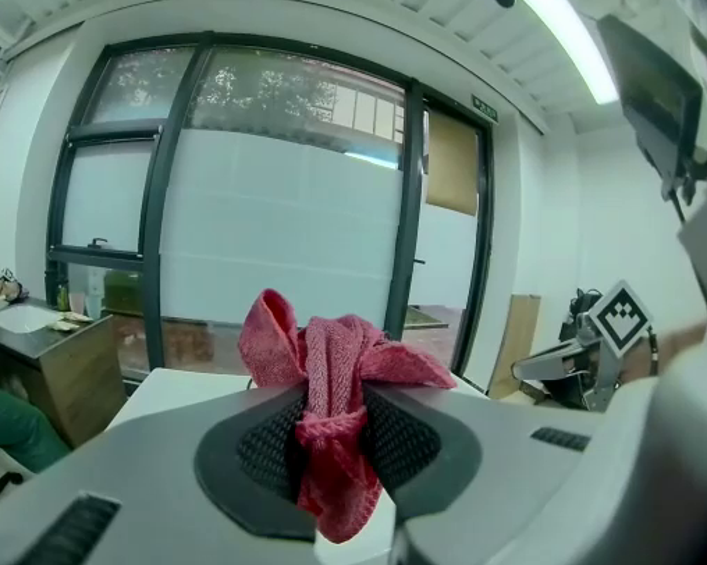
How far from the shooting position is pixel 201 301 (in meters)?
1.086

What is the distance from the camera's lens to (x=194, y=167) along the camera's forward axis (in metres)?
0.950

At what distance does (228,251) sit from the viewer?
3.629 feet

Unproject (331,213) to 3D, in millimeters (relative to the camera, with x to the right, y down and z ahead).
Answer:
(-133, -439, 1290)

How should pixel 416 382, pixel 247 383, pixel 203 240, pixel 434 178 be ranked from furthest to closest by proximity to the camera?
pixel 434 178 → pixel 203 240 → pixel 247 383 → pixel 416 382

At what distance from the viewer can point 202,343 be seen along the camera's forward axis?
112.2 centimetres

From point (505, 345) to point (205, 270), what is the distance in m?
2.425

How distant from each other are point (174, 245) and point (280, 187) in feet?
2.426

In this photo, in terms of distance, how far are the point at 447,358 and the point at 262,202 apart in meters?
2.049

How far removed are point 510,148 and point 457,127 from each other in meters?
0.566

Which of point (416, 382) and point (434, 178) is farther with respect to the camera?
point (434, 178)

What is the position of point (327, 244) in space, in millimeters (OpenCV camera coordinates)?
(-161, -243, 1310)

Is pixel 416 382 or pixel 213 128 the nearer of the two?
pixel 416 382

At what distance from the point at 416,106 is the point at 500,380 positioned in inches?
99.03

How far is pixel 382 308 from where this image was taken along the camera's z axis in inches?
59.73

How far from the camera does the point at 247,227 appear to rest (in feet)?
3.686

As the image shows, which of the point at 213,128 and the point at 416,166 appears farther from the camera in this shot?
the point at 416,166

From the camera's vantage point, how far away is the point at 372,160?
1.341 meters

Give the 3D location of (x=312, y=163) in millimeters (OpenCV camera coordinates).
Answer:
(-247, -753, 1198)

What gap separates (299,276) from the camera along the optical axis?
1.278 m

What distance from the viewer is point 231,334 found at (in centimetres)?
118.3

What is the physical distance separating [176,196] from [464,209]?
2.160 meters

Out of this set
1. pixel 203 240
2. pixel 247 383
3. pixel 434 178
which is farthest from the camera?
pixel 434 178
